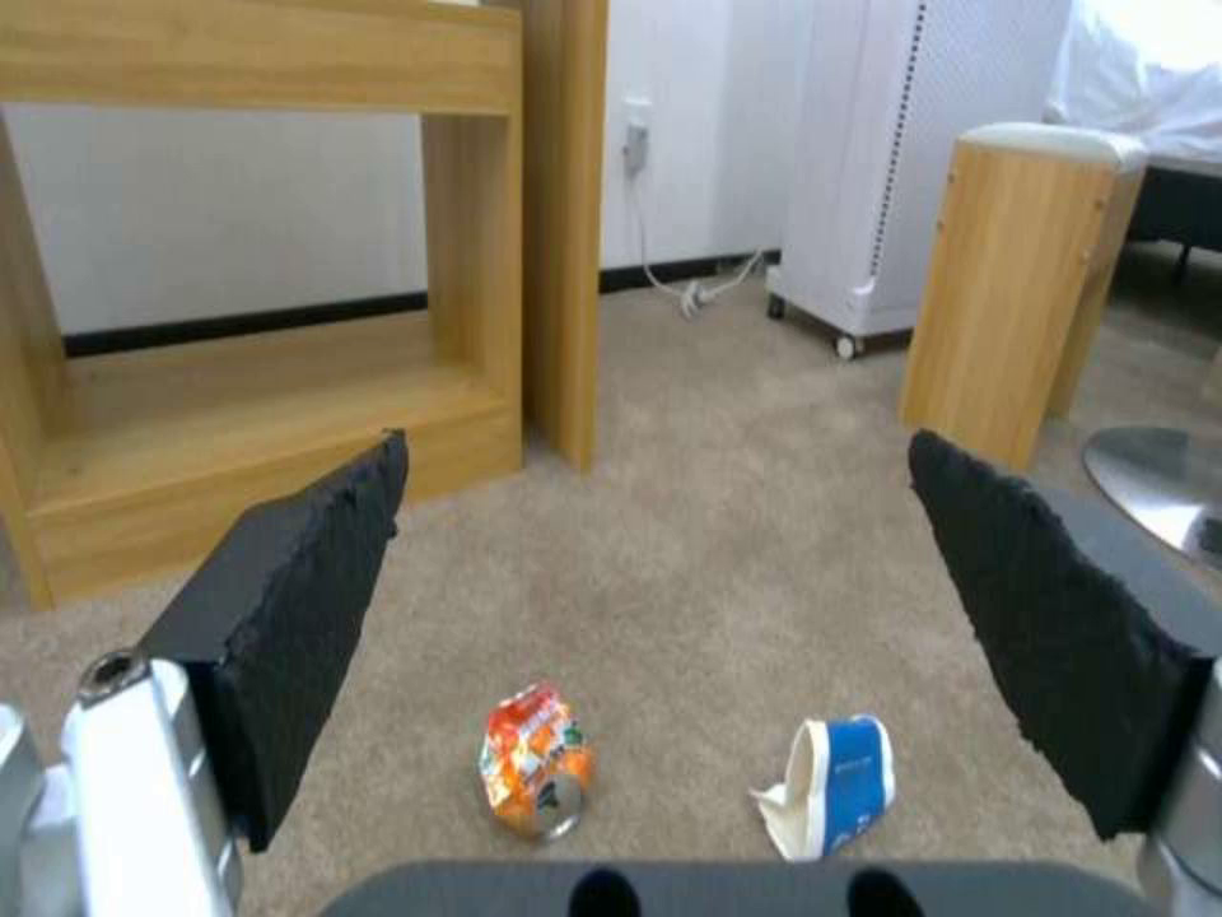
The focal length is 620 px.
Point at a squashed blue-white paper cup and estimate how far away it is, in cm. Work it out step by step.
Pixel: (835, 783)
Endpoints: (765, 830), (887, 734)
Size in the image = sqrt((887 - 765)^2 + (830 - 734)^2) = 155 px
True size: about 13.0 cm
Distance from the camera = focal length * true size / size in the image = 620 * 13.0 / 155 = 52.0 cm
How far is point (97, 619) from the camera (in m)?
0.67
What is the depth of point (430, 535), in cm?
82.5
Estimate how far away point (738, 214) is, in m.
1.92
